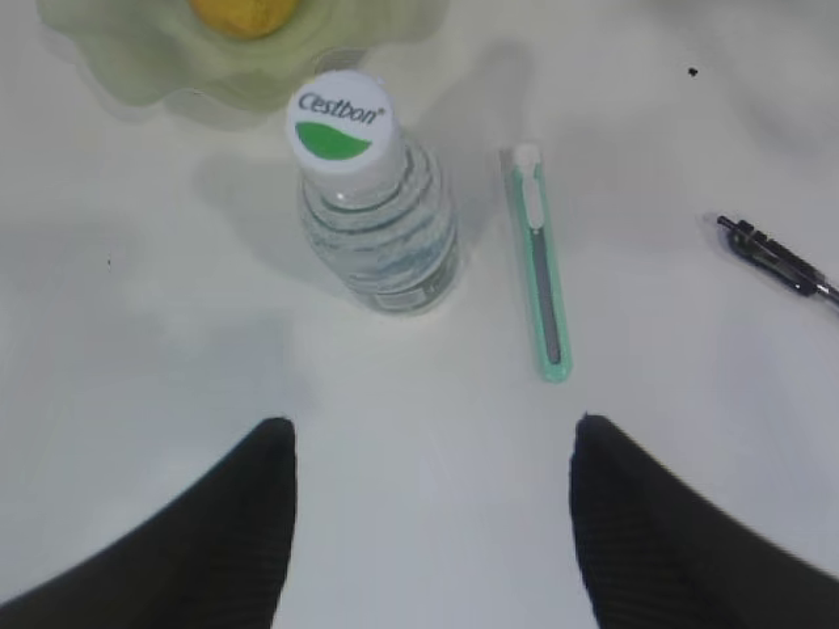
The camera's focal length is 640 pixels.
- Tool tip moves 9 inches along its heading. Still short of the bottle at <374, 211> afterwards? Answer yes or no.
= No
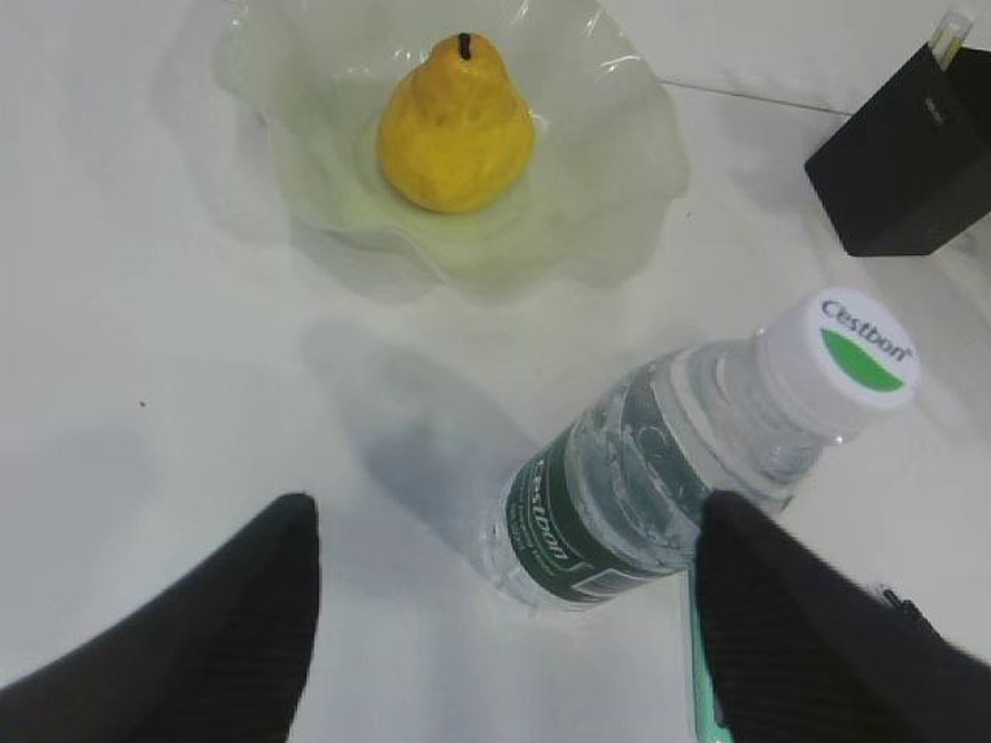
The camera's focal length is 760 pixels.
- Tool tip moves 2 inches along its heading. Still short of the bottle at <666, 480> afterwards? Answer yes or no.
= Yes
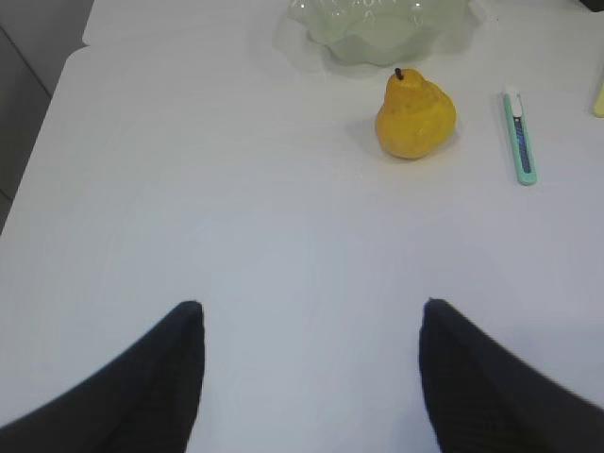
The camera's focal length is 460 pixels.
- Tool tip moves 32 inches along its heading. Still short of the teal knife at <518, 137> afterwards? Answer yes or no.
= No
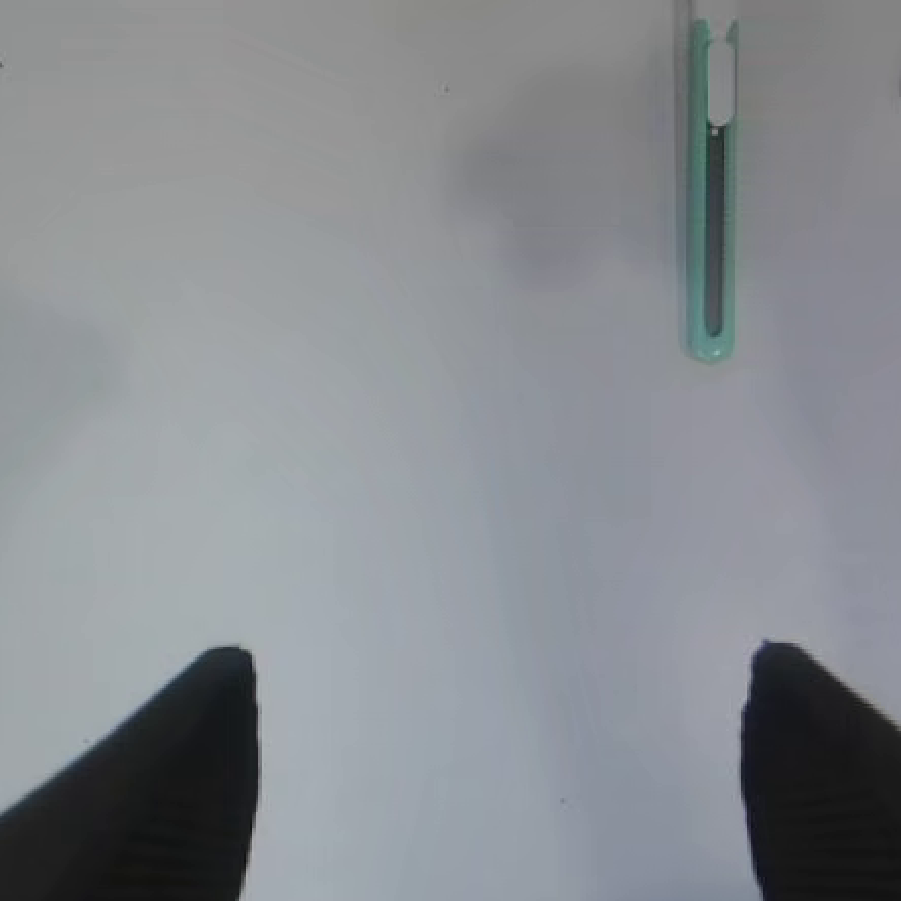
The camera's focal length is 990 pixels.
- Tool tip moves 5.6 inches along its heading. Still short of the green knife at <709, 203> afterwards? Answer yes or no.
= Yes
